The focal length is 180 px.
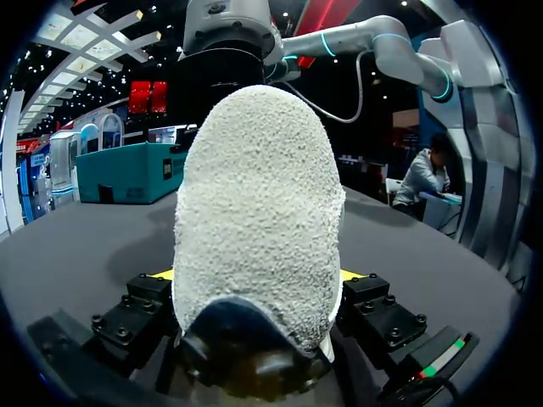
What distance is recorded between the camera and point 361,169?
8.212 feet

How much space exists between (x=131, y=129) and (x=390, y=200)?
21.976 feet

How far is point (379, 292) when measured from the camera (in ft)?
0.205

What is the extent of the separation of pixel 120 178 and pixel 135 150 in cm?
8.1

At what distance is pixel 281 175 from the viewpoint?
6.0cm

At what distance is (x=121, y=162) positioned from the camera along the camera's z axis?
31.3 centimetres

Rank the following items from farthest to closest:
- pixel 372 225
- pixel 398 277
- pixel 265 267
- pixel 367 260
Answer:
pixel 372 225, pixel 367 260, pixel 398 277, pixel 265 267

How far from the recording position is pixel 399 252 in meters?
0.188

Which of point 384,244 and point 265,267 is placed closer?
point 265,267

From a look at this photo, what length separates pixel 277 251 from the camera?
0.055 meters

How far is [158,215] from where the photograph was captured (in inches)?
11.43

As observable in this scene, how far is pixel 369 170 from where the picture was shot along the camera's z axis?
2.526 metres

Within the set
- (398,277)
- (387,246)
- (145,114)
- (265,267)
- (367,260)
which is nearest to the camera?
(265,267)

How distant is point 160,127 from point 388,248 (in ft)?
20.160

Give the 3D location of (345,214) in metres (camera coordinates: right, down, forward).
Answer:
(0.163, 0.024, 0.339)

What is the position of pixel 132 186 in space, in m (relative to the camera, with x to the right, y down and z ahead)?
(-0.308, -0.039, 0.333)

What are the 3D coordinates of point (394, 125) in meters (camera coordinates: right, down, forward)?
(3.201, -1.921, 3.322)

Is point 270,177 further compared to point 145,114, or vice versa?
point 145,114

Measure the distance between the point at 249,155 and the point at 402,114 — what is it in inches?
193.79

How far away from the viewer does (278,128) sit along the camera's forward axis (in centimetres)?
6.3

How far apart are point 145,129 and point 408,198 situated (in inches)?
253.58

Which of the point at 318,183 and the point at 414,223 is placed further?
the point at 414,223
